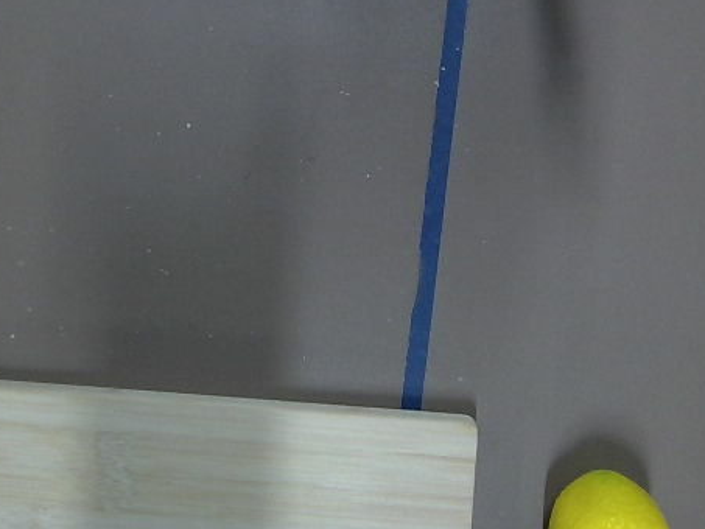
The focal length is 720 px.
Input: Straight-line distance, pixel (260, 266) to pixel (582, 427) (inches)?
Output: 7.0 in
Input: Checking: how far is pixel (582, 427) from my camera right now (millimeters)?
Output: 355 mm
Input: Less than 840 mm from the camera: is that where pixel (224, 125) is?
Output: yes
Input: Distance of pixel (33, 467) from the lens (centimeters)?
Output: 35.1 cm
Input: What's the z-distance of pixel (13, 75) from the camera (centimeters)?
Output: 35.3 cm
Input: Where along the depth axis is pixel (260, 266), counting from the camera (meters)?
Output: 0.356 m
